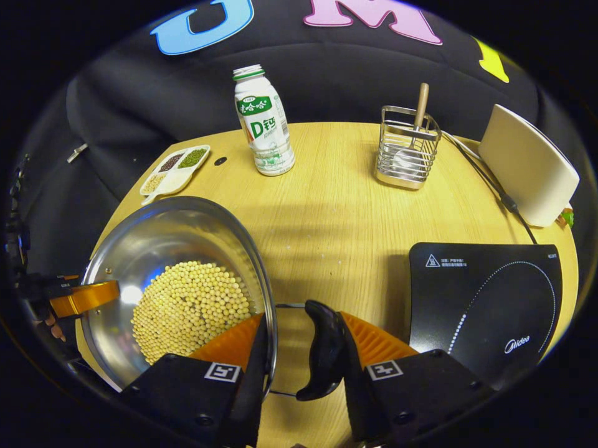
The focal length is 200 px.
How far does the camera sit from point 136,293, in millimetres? 194 millimetres
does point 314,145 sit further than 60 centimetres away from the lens no
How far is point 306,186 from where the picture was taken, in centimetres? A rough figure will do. 30 centimetres
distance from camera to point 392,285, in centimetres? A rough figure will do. 19 centimetres
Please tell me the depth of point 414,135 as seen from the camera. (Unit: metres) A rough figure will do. 0.19 metres
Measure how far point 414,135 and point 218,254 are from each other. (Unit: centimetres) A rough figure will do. 27 centimetres
